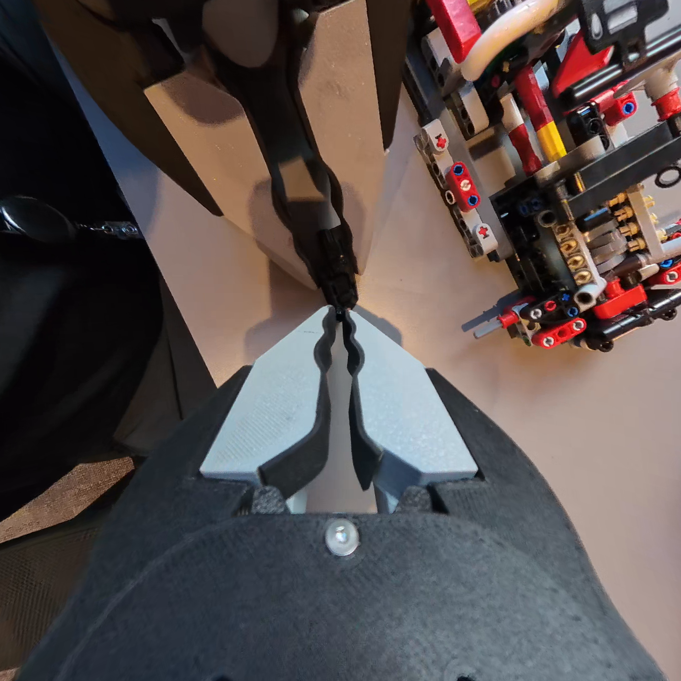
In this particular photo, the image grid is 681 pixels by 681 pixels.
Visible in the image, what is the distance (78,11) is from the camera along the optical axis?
2.73 inches

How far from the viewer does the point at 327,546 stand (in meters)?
0.05

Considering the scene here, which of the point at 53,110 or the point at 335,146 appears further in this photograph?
the point at 53,110

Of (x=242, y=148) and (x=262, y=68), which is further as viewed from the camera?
(x=262, y=68)

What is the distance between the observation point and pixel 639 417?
0.18 metres

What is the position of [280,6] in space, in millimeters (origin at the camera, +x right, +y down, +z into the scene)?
(-19, -102, 87)

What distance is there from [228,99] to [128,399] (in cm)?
26.6

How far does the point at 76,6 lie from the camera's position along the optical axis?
0.07 m

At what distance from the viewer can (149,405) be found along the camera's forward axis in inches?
10.45

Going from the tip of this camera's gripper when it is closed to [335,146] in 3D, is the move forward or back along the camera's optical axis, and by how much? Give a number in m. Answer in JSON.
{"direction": "back", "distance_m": 0.050}

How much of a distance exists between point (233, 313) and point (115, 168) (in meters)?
0.10

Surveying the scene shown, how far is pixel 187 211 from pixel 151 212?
2.1cm

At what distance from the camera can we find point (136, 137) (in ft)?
0.29

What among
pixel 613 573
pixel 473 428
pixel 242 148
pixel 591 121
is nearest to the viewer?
pixel 473 428

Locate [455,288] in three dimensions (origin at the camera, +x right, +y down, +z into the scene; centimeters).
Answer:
(6.7, -3.1, 16.8)

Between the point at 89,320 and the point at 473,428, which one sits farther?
the point at 89,320

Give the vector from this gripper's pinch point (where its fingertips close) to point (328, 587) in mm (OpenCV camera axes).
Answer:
(-1, 52, -109)

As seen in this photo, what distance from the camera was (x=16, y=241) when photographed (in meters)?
0.16

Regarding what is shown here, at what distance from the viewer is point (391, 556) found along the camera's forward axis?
0.05m

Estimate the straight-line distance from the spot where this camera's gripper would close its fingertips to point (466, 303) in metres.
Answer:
0.08

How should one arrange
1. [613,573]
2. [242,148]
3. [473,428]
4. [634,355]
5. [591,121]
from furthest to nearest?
[613,573] > [634,355] > [591,121] > [242,148] > [473,428]

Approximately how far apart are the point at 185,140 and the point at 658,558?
35.7cm

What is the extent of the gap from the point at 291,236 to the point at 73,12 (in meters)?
0.08

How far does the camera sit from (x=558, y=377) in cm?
17.6

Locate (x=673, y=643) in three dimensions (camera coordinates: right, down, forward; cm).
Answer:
(24.0, 21.9, 20.6)

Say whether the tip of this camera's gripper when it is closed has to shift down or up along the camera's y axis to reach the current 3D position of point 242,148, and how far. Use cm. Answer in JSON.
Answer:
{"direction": "up", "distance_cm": 5.1}

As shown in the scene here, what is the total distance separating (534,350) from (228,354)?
0.611 ft
